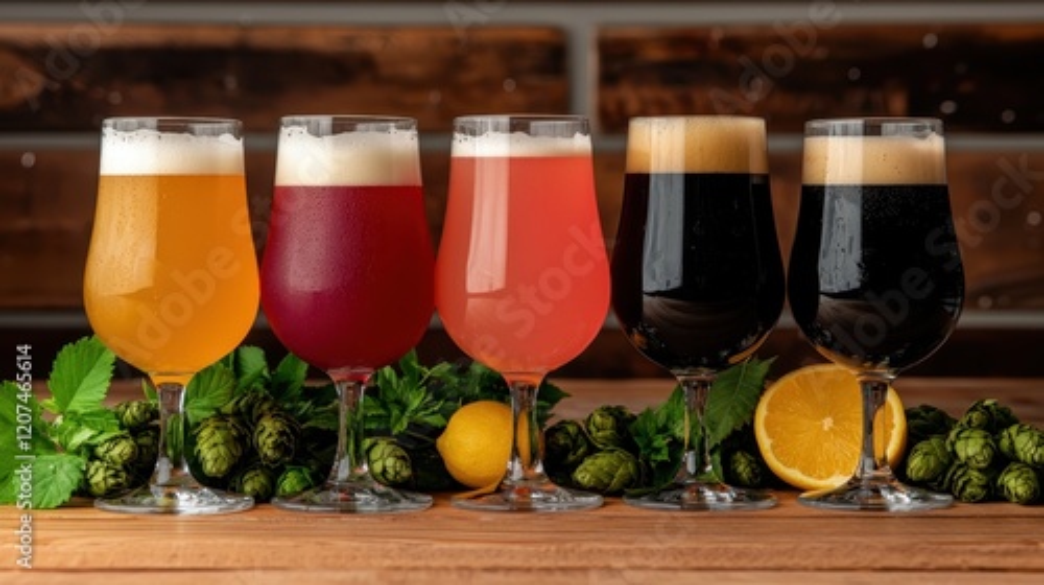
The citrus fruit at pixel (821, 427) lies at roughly 121 centimetres from the camera.
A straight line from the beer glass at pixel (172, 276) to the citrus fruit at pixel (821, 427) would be 32 centimetres long.
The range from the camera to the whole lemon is 119 centimetres.
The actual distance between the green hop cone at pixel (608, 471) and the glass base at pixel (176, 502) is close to 21 centimetres.
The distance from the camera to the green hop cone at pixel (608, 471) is 119 centimetres.
